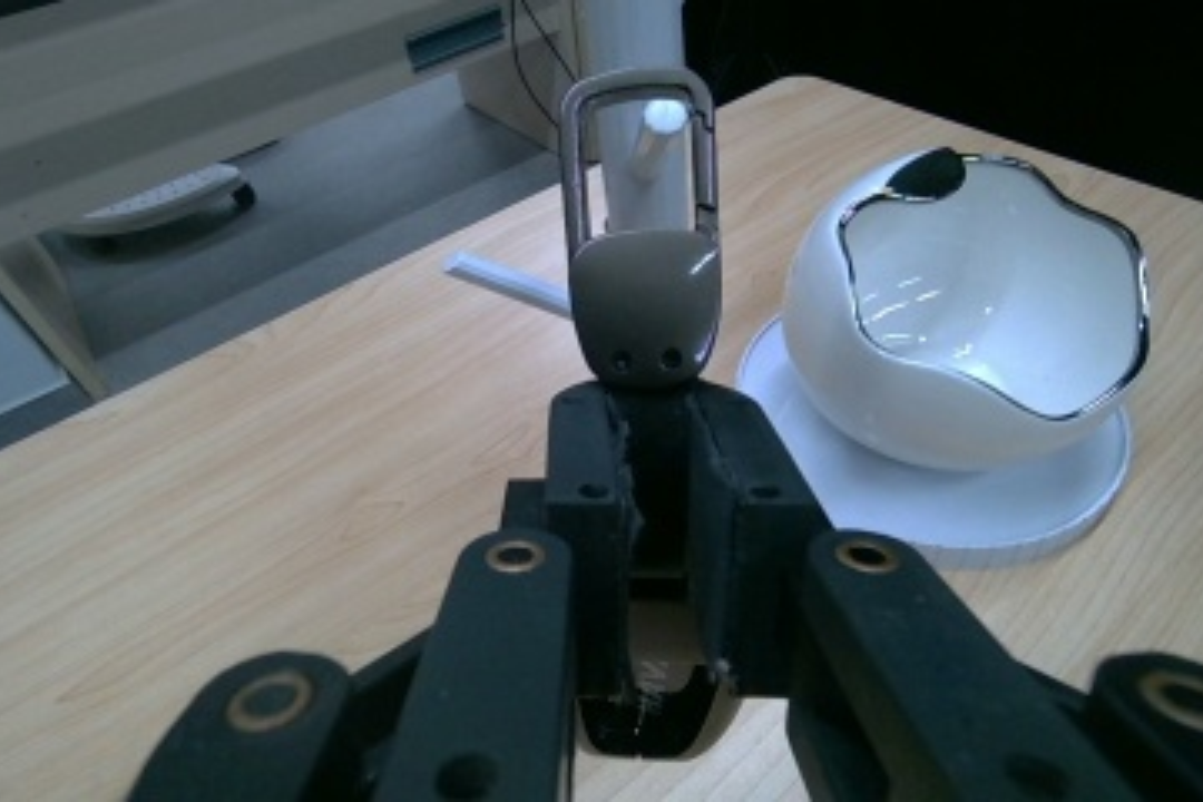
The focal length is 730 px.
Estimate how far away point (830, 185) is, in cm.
49.6
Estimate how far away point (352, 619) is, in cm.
30.4
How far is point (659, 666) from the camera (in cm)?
11.4
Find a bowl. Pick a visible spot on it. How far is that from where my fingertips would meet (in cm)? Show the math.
Where the fingertips would meet: at (637, 449), depth ~ 11.4 cm
Bowl: at (970, 315), depth ~ 33.2 cm
Forward = object depth - fingertip depth = 33.2 - 11.4 = 21.8 cm
Right of the fingertips ~ 17.2 cm
Down from the fingertips ~ -4.7 cm
Distance = sqrt(forward**2 + right**2 + down**2) = sqrt(21.8**2 + 17.2**2 + (-4.7)**2) = 28.2 cm
